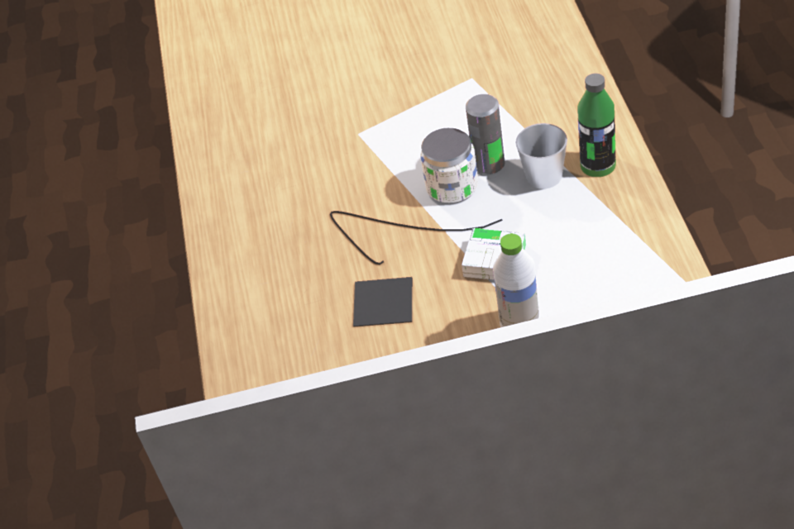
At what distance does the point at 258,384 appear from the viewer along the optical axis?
1.963 meters

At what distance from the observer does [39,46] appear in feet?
11.940

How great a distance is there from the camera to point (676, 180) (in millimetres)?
2972

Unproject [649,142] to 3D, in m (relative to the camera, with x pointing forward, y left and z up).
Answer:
(3.064, -0.576, 0.278)

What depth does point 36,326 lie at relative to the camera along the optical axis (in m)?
2.944

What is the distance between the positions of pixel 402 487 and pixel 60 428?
1.331 meters

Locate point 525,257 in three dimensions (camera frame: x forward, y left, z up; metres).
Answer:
(1.865, -0.178, 0.010)

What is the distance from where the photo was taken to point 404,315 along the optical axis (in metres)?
2.010

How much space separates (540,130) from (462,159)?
0.143 meters

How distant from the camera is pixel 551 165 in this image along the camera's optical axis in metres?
2.104

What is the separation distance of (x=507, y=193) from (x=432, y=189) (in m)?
0.121

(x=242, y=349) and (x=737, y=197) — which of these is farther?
(x=737, y=197)

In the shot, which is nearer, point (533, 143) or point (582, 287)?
point (582, 287)

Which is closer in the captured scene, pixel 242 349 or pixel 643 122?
pixel 242 349

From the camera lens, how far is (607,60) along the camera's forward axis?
3.276m

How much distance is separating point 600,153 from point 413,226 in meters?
0.316

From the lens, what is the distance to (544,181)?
213.5cm
